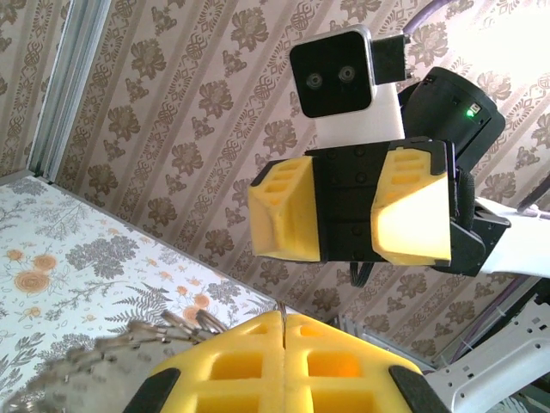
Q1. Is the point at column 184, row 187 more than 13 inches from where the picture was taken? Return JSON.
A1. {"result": true}

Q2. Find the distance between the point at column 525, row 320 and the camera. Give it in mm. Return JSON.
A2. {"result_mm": 408}

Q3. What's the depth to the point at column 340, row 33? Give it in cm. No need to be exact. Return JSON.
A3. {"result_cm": 17}

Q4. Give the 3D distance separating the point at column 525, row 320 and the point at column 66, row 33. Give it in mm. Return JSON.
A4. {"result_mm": 822}

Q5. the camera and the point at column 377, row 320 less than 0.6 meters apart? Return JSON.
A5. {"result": false}

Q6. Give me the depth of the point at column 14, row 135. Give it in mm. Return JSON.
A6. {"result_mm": 594}

